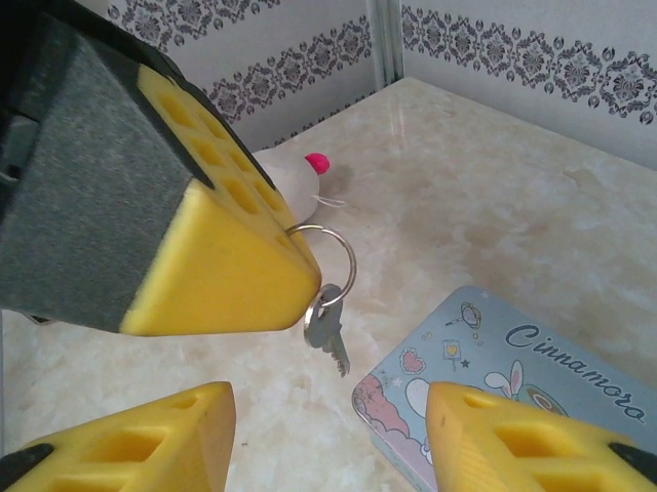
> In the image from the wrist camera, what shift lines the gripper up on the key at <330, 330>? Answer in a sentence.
To point right at the key at <330, 330>, I need to shift 0.0 centimetres to the left and 0.8 centimetres up.
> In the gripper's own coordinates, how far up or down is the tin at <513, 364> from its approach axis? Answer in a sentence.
In the end effector's frame, the vertical correction needed to align with the tin at <513, 364> is 10.5 centimetres down.
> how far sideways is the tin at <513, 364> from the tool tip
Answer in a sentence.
Centering the tool tip on the tin at <513, 364> calls for a sideways translation of 11.8 centimetres to the right.
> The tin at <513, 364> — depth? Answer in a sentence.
The camera's distance to the tin at <513, 364> comes out to 25.7 centimetres.
